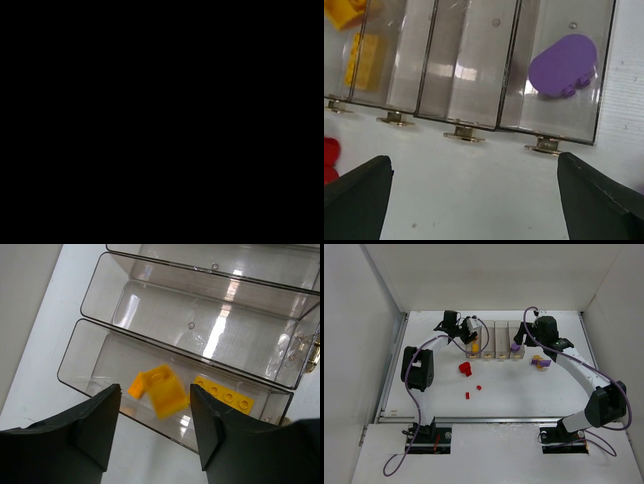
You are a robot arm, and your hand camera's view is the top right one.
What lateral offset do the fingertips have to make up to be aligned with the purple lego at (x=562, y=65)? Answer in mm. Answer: It's 73 millimeters to the right.
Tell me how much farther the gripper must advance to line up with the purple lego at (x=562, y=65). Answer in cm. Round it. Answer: 14 centimeters forward.
